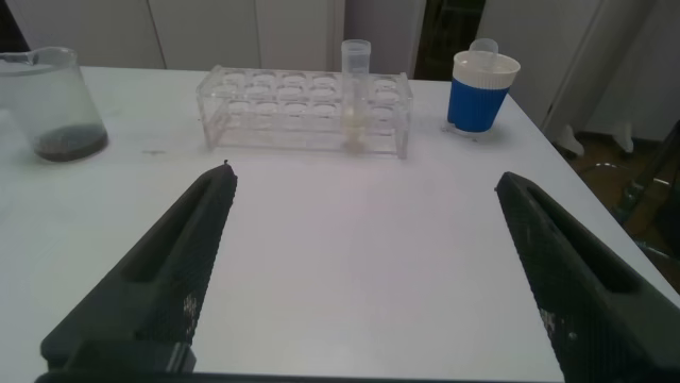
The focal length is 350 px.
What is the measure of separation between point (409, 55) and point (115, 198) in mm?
1088

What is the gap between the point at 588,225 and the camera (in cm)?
33.4

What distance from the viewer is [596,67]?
4.953ft

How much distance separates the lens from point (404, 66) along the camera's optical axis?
1.22 metres

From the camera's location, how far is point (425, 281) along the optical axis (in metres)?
0.28

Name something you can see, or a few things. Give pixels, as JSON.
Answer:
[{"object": "beaker", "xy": [48, 100]}]

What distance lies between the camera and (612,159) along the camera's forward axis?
5.598 feet

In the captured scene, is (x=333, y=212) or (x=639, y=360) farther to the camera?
(x=333, y=212)

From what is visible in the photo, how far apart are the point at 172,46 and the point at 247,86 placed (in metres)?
1.19

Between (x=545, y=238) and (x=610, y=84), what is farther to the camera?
(x=610, y=84)

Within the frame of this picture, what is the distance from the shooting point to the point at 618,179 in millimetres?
1585

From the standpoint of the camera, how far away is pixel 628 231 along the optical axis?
1318mm

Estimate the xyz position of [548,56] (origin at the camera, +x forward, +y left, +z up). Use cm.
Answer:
(142.1, -87.9, 57.6)

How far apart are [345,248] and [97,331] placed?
0.25m

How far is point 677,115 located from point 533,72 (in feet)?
2.86

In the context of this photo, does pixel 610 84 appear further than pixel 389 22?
Yes

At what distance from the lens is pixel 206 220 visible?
0.10 metres

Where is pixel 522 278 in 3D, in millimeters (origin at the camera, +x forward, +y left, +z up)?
(284, -153, -68)
